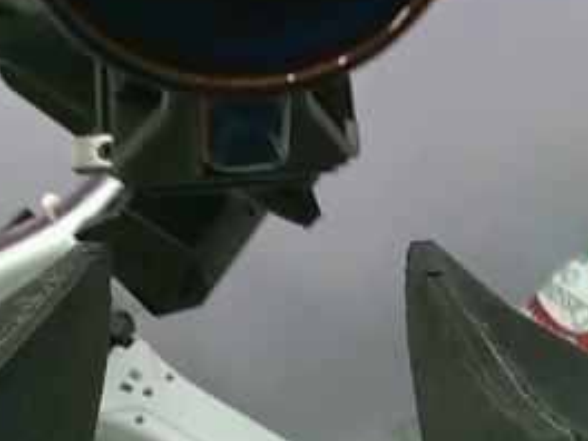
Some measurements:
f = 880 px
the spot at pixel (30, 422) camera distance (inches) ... 4.1
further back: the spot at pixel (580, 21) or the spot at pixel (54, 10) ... spot at pixel (580, 21)
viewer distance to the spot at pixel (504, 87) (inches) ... 29.5
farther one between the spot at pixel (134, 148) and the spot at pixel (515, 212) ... spot at pixel (515, 212)
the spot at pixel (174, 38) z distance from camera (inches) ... 5.2
